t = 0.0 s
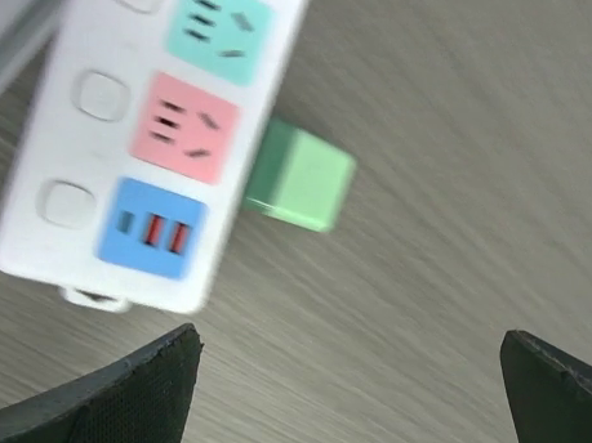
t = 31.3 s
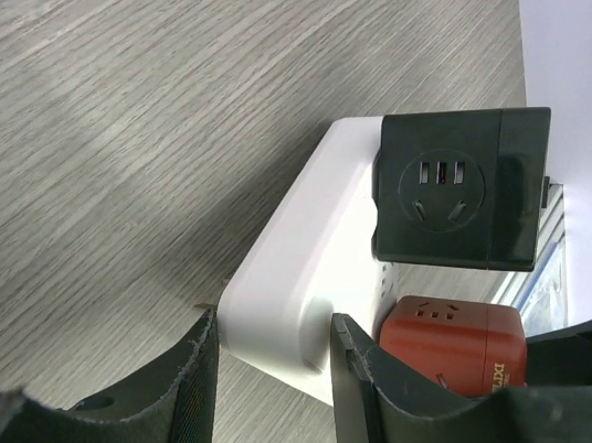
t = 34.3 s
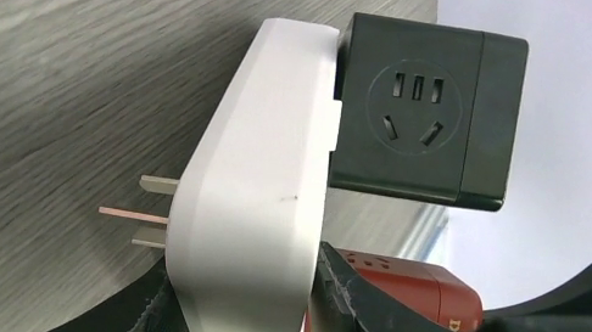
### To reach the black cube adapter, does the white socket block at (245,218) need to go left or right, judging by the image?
right

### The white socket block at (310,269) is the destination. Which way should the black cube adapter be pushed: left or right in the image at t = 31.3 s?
left

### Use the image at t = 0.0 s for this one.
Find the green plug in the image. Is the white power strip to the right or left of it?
left

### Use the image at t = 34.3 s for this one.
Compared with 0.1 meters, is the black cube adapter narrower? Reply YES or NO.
YES

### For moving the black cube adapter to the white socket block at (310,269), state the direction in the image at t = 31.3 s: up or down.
down

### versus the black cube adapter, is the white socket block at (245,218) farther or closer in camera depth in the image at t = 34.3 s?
closer

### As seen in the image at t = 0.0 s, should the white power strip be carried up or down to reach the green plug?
down

